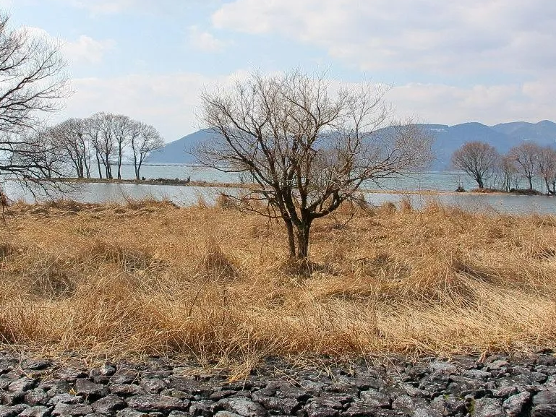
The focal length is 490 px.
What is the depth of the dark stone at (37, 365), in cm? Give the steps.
Opposite edges: (21, 365), (51, 365)
Physical span: about 23.7 cm
Span in the image = 51 - 21 = 30 px
Depth = focal length * physical span / span in the image = 490 * 23.7 / 30 = 387.1 cm
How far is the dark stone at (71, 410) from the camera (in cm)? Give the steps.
Opposite edges: (52, 410), (91, 411)
Physical span: about 25.8 cm
Span in the image = sqrt((91 - 52)^2 + (411 - 410)^2) = 39 px
Depth = focal length * physical span / span in the image = 490 * 25.8 / 39 = 324.2 cm
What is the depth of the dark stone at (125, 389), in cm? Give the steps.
Opposite edges: (109, 389), (145, 390)
Physical span: about 25.9 cm
Span in the image = sqrt((145 - 109)^2 + (390 - 389)^2) = 36 px
Depth = focal length * physical span / span in the image = 490 * 25.9 / 36 = 352.5 cm
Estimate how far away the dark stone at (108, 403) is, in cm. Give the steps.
Opposite edges: (95, 413), (122, 399)
Physical span: about 21.1 cm
Span in the image = sqrt((122 - 95)^2 + (413 - 399)^2) = 30 px
Depth = focal length * physical span / span in the image = 490 * 21.1 / 30 = 344.6 cm
